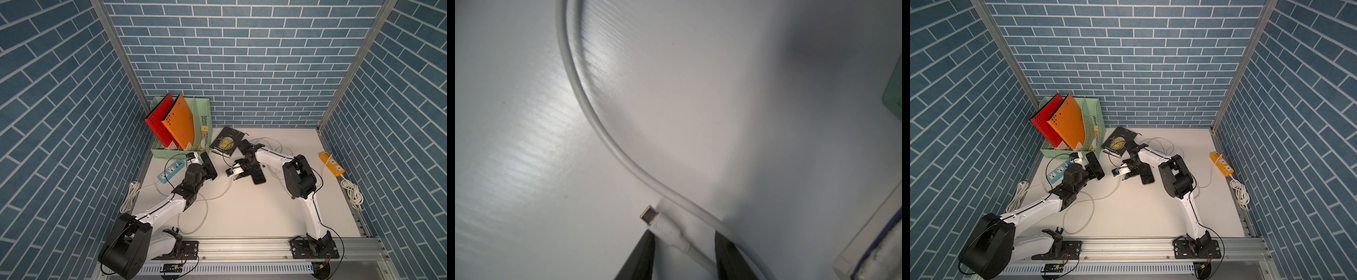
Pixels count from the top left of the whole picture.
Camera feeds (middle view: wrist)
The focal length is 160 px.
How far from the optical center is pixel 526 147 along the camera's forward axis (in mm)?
88

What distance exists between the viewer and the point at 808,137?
0.415ft

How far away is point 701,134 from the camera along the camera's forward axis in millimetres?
108

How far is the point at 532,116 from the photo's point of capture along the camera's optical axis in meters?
0.089

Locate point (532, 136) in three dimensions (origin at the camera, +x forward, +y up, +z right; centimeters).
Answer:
(8.9, 0.5, -8.4)

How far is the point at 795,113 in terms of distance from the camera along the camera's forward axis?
125 millimetres

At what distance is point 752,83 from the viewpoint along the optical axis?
117 millimetres

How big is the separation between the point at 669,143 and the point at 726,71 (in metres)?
0.063

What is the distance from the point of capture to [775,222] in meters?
0.119

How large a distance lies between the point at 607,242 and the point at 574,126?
0.068m

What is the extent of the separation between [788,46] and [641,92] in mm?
121

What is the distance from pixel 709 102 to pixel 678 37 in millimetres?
46

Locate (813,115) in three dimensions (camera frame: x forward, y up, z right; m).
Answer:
(0.128, 0.023, 0.109)

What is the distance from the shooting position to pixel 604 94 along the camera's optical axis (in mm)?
97

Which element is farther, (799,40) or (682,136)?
(799,40)

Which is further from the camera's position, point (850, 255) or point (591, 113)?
point (850, 255)
